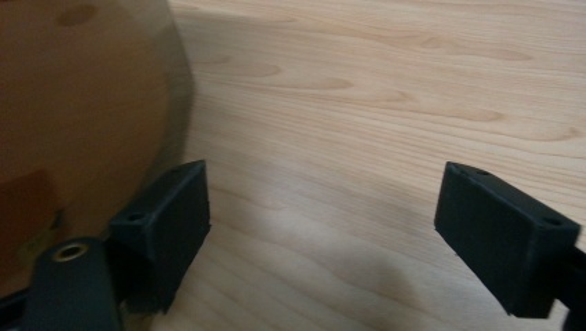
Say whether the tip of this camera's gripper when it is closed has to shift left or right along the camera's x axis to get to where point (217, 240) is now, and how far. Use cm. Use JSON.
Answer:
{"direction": "left", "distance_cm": 4.2}

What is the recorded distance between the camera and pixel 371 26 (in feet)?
0.730

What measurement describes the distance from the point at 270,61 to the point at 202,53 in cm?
5.6

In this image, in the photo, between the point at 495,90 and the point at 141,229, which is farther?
the point at 495,90

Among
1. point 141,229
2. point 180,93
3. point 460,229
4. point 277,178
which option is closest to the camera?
point 141,229

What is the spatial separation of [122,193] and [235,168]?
0.192 ft

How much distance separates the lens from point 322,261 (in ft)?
0.409

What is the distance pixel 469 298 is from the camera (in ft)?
0.363

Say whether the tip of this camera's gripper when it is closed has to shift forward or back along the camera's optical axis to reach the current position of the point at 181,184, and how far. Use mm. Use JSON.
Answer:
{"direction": "back", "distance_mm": 35}

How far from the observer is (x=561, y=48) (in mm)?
186

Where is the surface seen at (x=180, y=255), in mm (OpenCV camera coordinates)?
(-28, 23, 76)

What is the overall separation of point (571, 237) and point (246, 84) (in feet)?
0.578

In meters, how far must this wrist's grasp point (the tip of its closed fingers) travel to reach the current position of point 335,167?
0.042

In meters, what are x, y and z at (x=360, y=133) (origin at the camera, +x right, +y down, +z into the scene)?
(0.037, -0.017, 0.163)

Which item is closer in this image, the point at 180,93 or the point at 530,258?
the point at 530,258

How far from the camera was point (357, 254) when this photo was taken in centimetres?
12.5

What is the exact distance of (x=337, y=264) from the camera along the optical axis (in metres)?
0.123

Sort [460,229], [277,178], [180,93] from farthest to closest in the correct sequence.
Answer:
[180,93] → [277,178] → [460,229]

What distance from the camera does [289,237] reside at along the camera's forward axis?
132 mm

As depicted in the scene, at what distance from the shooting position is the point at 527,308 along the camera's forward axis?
0.215ft

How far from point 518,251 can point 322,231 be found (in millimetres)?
77

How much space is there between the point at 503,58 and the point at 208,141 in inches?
7.43

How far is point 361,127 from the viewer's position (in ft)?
0.543

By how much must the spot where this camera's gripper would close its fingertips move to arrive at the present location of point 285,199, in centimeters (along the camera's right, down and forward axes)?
(-1.2, 1.0, 3.2)

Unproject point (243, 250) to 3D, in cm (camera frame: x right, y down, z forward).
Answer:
(-2.1, 3.7, 13.1)

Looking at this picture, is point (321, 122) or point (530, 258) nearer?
point (530, 258)
